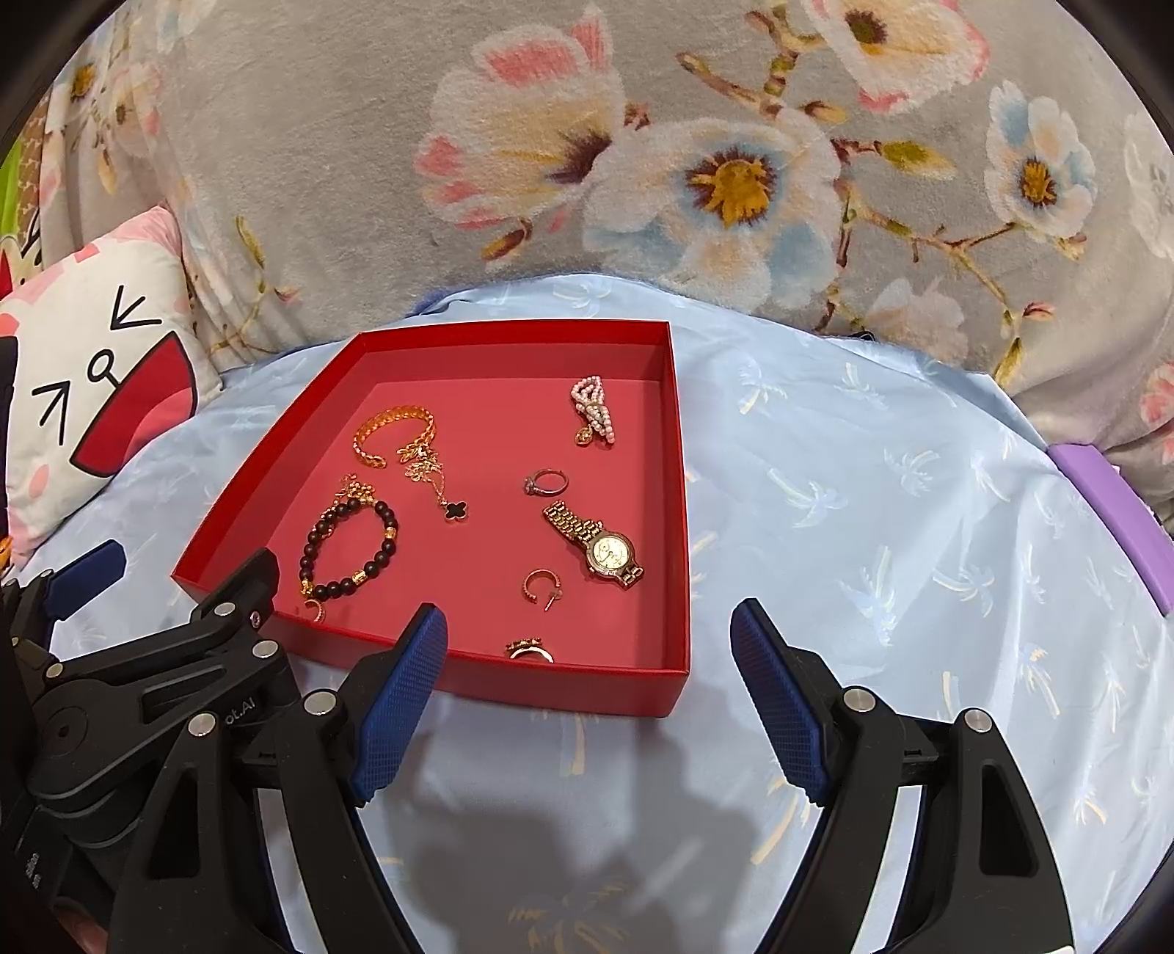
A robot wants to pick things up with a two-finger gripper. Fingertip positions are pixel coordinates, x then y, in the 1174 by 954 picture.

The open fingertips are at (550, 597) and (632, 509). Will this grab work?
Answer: Yes

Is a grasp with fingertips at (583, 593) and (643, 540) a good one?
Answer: No

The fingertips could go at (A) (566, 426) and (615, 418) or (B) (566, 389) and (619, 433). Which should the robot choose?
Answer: A

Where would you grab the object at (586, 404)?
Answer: [[545, 417], [635, 404]]

